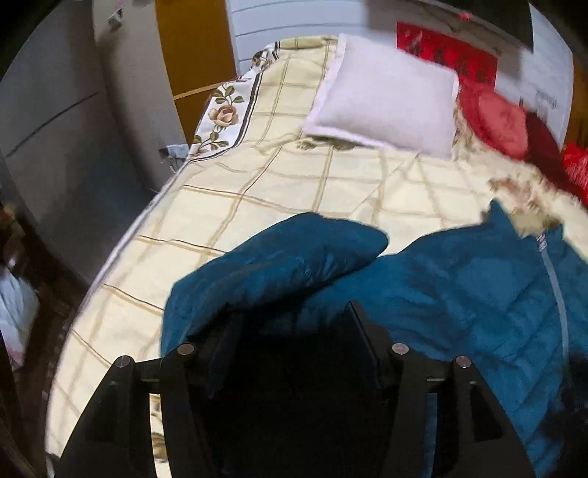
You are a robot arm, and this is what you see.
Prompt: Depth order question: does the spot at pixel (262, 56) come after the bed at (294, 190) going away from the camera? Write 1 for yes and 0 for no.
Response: 1

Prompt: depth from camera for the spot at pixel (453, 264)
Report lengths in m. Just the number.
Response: 0.193

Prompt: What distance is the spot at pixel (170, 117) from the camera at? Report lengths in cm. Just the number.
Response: 86.3

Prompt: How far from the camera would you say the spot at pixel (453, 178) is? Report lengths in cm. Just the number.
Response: 35.4

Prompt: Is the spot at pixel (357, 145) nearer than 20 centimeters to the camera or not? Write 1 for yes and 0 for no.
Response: 0

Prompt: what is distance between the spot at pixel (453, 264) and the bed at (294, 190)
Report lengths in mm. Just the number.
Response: 245

